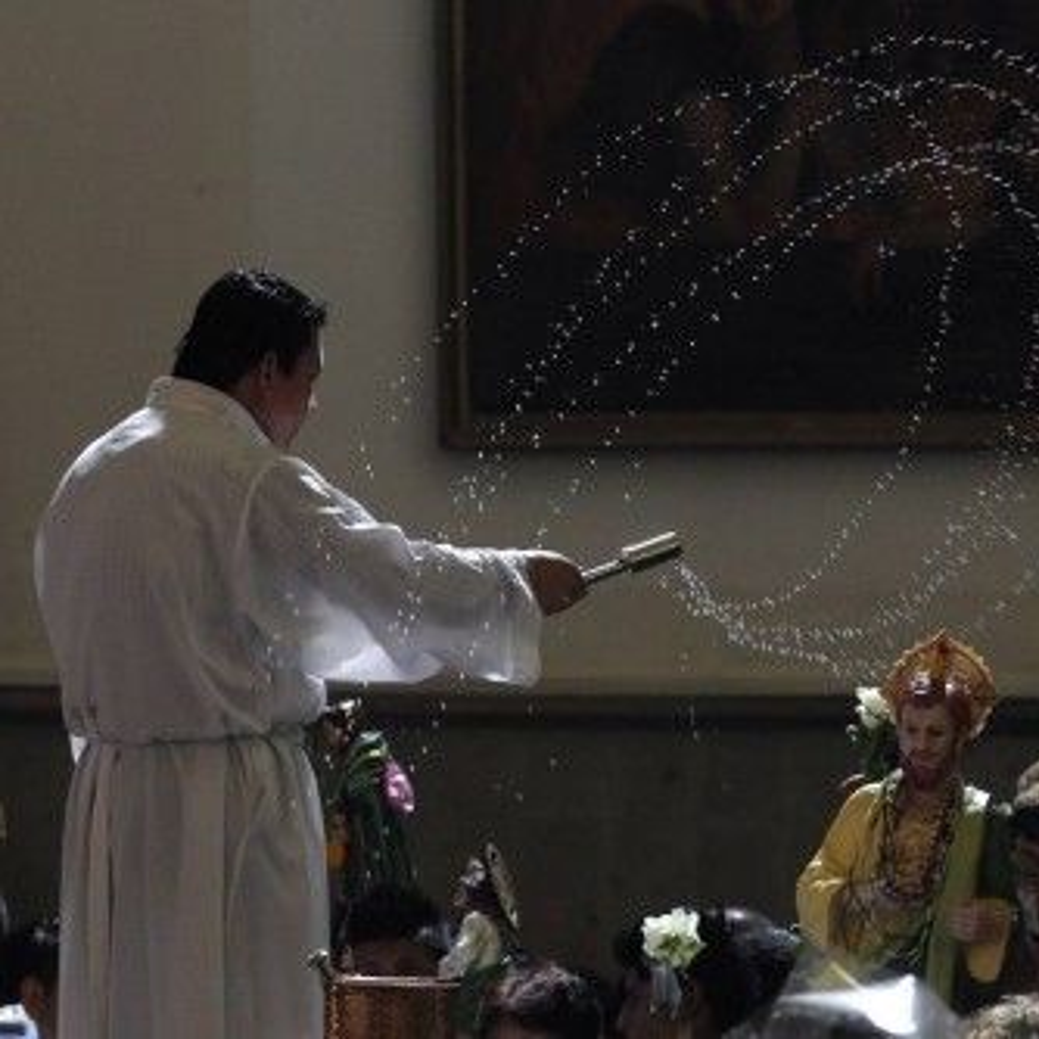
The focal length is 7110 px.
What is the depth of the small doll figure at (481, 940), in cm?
1379.0
